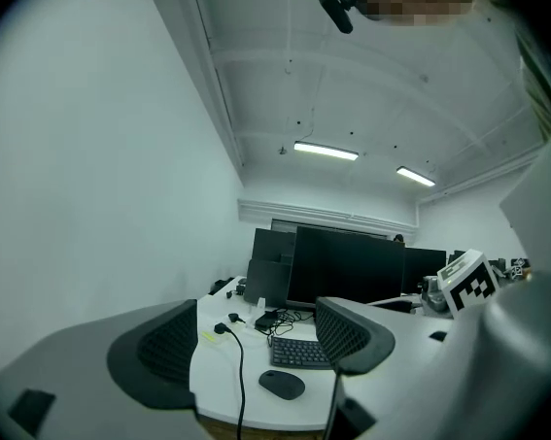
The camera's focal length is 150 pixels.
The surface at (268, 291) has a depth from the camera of 706 mm.
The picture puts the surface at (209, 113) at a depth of 1825 mm.
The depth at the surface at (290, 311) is 698 mm.
